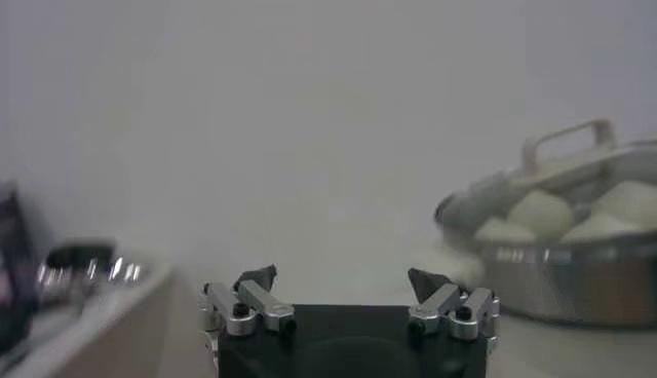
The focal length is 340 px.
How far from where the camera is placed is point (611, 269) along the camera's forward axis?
236 millimetres

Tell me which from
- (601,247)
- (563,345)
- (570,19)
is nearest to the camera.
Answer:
(601,247)

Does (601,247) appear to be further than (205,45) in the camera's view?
No

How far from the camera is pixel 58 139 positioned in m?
0.679

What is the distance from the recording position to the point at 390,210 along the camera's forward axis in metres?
0.693

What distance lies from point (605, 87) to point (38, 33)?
1.095 m

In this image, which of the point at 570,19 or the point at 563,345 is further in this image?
the point at 570,19

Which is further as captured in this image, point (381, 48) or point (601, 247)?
point (381, 48)

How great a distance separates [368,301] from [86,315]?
50.2 cm

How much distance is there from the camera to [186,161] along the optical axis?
68.3cm

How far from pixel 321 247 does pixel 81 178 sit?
1.693 feet

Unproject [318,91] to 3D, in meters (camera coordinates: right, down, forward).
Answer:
(-0.022, -0.193, 0.661)

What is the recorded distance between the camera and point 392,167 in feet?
2.236

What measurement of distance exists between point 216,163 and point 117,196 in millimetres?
221

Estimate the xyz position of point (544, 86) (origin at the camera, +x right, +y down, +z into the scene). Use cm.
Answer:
(41.3, -19.9, 64.4)

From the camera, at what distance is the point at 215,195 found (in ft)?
2.274

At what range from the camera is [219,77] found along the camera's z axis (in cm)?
65.8

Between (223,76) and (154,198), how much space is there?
28.7 cm

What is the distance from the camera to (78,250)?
641mm

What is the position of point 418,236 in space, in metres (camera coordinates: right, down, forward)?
(0.183, 0.096, 0.700)

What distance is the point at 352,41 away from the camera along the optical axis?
0.647 m

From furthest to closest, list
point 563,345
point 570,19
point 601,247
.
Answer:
point 570,19, point 563,345, point 601,247

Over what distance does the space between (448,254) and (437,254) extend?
14 mm
